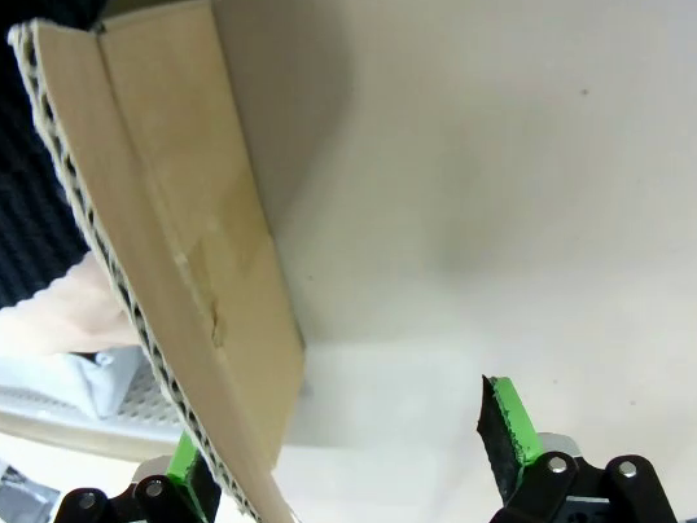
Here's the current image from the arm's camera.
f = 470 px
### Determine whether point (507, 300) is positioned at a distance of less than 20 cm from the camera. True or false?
false

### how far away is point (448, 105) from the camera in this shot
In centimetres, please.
approximately 22 cm

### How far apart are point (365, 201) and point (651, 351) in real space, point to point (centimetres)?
approximately 23 cm

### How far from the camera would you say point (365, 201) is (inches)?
approximately 10 in

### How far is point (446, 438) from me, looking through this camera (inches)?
approximately 15 in

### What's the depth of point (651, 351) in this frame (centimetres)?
approximately 29 cm

